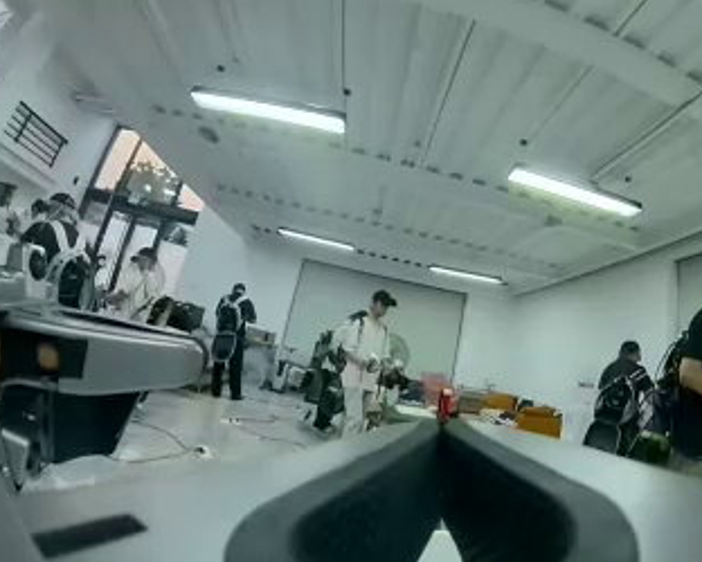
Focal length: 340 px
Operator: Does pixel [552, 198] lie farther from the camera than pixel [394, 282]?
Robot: No
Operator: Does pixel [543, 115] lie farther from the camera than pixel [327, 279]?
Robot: No
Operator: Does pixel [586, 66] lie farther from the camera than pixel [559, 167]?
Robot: No
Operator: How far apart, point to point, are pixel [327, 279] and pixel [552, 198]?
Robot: Estimated: 3.9 metres.
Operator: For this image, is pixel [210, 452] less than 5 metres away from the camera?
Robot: Yes
